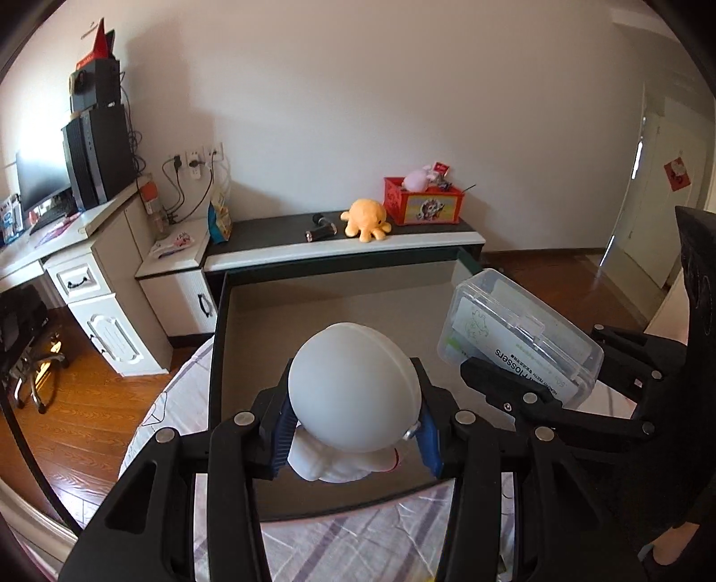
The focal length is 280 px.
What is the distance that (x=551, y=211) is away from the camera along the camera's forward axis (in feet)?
5.239

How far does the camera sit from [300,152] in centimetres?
106.4

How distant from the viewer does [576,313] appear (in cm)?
138.0

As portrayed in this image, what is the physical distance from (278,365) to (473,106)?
1.473 m

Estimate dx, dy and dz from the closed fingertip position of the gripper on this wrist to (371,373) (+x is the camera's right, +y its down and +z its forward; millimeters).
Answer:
(6, -10, -47)

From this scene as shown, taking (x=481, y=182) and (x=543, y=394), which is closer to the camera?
(x=543, y=394)

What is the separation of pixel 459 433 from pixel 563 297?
79.66 inches

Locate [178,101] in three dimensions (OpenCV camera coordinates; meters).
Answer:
(-0.716, -0.796, 0.754)

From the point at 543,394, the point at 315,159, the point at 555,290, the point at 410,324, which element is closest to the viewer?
the point at 543,394

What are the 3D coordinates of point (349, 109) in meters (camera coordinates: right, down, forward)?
(-0.011, -0.787, 0.987)

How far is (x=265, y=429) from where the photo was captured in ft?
0.235

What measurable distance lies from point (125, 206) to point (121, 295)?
341mm

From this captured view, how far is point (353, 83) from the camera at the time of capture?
3.005 ft

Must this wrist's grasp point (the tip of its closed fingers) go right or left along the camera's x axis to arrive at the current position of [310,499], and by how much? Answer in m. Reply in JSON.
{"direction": "left", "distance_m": 0.029}

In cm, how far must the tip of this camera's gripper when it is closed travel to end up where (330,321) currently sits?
16.3

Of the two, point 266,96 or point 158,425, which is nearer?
point 158,425

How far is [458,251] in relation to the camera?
12.59 inches

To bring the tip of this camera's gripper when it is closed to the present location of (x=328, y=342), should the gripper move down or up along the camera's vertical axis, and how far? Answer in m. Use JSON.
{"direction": "up", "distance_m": 0.019}

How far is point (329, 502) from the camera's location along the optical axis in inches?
6.03

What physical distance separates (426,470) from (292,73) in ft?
4.118

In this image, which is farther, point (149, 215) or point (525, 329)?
point (149, 215)

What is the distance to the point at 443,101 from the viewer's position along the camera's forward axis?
1025 mm

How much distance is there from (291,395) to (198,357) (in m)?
0.218

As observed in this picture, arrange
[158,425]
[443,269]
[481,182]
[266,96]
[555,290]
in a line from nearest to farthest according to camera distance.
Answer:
[158,425] → [443,269] → [266,96] → [481,182] → [555,290]

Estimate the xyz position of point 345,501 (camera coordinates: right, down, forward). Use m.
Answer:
(-0.005, 0.146, 0.154)

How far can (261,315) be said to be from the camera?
0.291m

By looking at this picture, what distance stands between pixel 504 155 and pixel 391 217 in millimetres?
829
